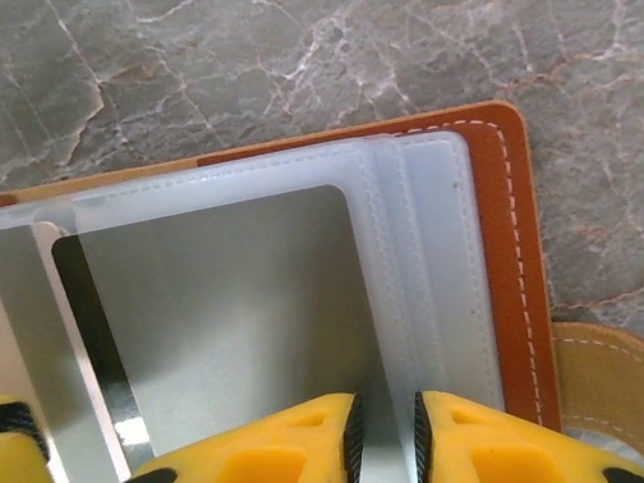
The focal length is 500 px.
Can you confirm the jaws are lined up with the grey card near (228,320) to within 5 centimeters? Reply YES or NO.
YES
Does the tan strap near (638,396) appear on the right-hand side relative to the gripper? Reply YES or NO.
YES
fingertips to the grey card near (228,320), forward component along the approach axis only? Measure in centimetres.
about 0.6 centimeters
